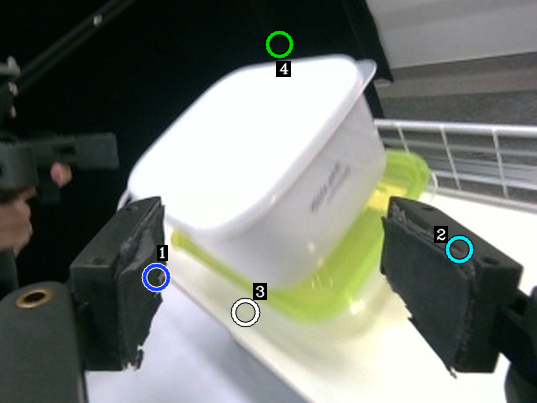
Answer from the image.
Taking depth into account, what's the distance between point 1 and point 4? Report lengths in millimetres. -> 1499 millimeters
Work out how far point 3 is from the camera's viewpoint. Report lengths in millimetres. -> 246 millimeters
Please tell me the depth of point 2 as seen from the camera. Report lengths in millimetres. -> 74 millimeters
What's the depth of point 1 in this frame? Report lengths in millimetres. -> 87 millimeters
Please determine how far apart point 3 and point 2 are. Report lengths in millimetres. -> 192 millimeters
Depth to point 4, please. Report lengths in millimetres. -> 1442 millimeters
